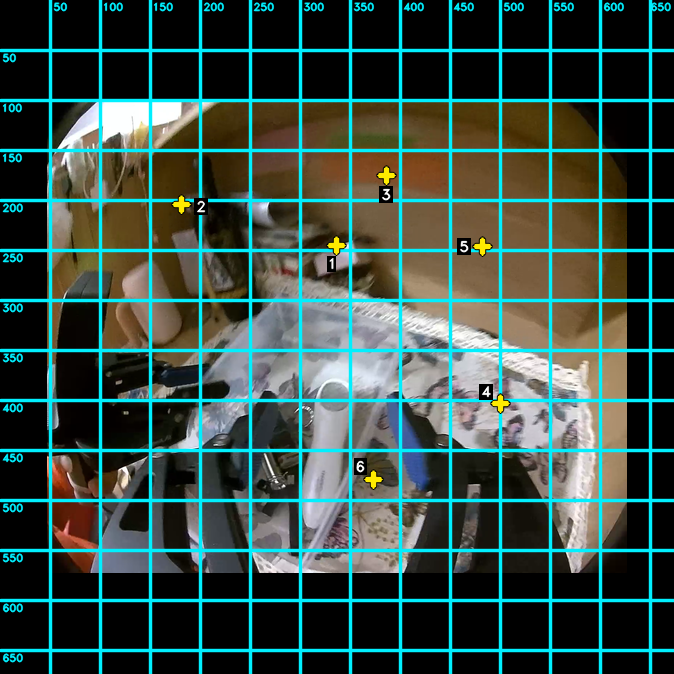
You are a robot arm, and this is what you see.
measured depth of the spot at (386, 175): 266 mm
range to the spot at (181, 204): 310 mm
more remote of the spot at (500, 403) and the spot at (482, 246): The spot at (482, 246)
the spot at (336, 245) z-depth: 325 mm
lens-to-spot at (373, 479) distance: 180 mm
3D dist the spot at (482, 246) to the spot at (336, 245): 232 mm
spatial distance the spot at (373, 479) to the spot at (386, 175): 396 mm
